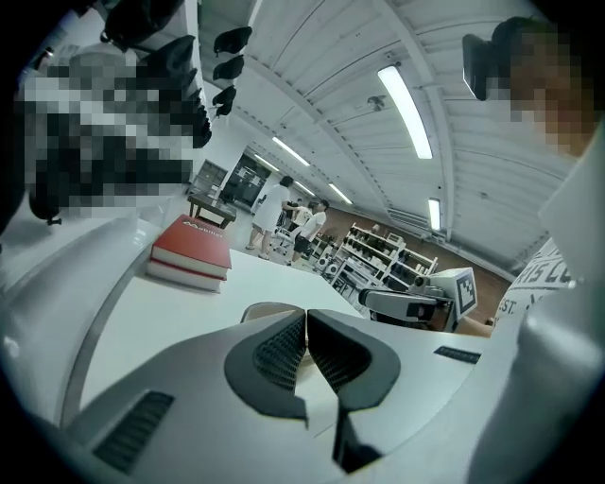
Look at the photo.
* **camera-to-surface at (245,139) distance:** 3.91 m.
* **Euclidean distance the red book seen at (192,251) to the surface at (239,180):** 4.99 m.
* **the surface at (289,141) distance from lens:** 3.67 m.
* **point-to-point distance the surface at (289,141)–the surface at (231,182):** 2.34 m.
